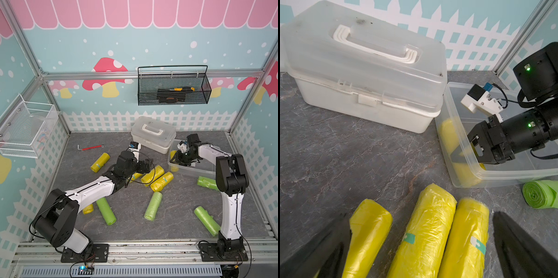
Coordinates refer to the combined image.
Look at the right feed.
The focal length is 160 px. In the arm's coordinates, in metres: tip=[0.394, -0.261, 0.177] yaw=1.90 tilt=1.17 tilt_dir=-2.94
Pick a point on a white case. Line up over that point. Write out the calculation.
White case: pixel (363, 72)
Where the gripper would land: (385, 249)
Error right in the image: about -0.077 m
Error up in the image: about 0.203 m
Image right, in the arm's axes = (cos(yaw), sin(yaw)) = (cos(1.90), sin(1.90)) = (-0.323, 0.946)
Image up, in the arm's axes = (-sin(yaw), cos(yaw)) = (-0.946, -0.323)
Move = error right * image right + error up * image up = -0.077 * (-0.323, 0.946) + 0.203 * (-0.946, -0.323) = (-0.167, -0.138) m
New position = tip + move = (0.394, -0.261) + (-0.167, -0.138) = (0.227, -0.399) m
Length of the move = sqrt((-0.167)^2 + (-0.138)^2) = 0.217 m
Already lined up (within 0.02 m)? 0.217 >= 0.02, so no
